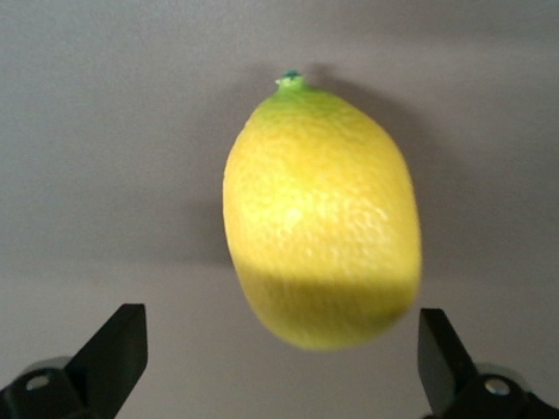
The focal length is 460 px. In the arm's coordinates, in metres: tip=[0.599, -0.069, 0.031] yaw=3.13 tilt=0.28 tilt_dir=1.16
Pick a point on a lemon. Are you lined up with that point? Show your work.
Lemon: at (323, 225)
Going straight down, the gripper lands at: (296, 274)
Offset right in the picture ≈ 0.017 m
Offset up in the picture ≈ 0.055 m
Picture right, in the arm's axes = (cos(yaw), sin(yaw)) = (cos(3.13), sin(3.13)) = (-1.000, 0.012)
Picture up, in the arm's axes = (-sin(yaw), cos(yaw)) = (-0.012, -1.000)
Move = offset right × picture right + offset up × picture up = 0.017 × (-1.000, 0.012) + 0.055 × (-0.012, -1.000) = (-0.018, -0.055) m
Target = tip + move = (0.599, -0.069) + (-0.018, -0.055) = (0.581, -0.124) m
Length of the move = √((-0.018)² + (-0.055)²) = 0.058 m
Lined up (within 0.02 m)? 0.058 ≥ 0.02, so no
